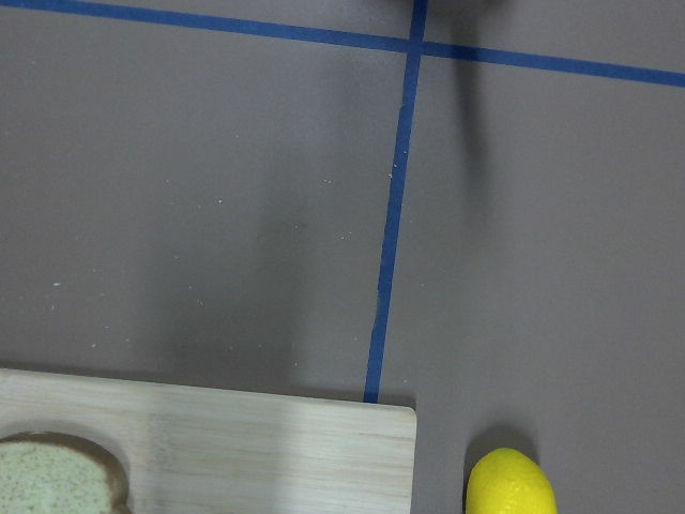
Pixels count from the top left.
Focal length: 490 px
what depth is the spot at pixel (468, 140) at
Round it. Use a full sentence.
In camera coordinates, the spot at pixel (468, 140) has a depth of 35 centimetres.

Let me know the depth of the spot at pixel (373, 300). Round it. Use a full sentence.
Relative to the camera, the spot at pixel (373, 300) sits at a depth of 35 centimetres.

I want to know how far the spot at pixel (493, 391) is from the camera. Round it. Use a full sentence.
The z-distance from the camera to the spot at pixel (493, 391) is 35 centimetres.

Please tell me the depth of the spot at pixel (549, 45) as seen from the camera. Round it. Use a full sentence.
In camera coordinates, the spot at pixel (549, 45) has a depth of 36 centimetres.

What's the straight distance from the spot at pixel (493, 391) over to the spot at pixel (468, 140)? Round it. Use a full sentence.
The actual distance between the spot at pixel (493, 391) and the spot at pixel (468, 140) is close to 18 centimetres.

